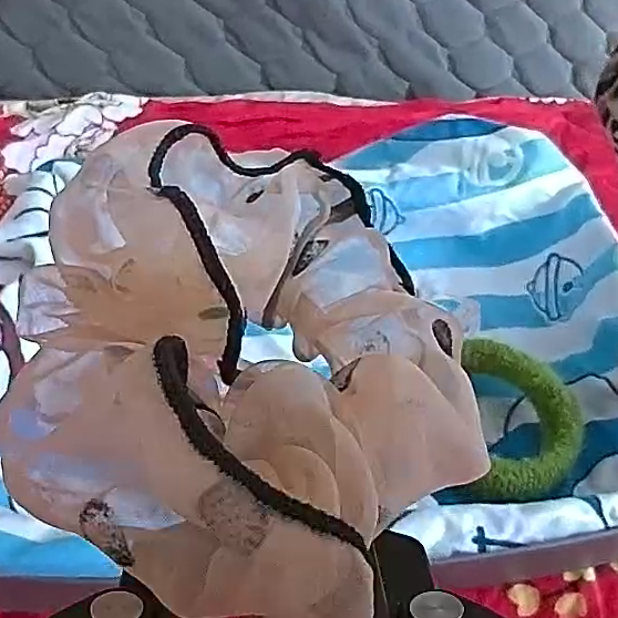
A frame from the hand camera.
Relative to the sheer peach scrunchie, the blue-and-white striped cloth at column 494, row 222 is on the right in the image.
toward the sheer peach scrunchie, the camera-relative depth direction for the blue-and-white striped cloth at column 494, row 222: closer
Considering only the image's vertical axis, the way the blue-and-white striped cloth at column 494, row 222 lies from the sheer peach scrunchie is up.
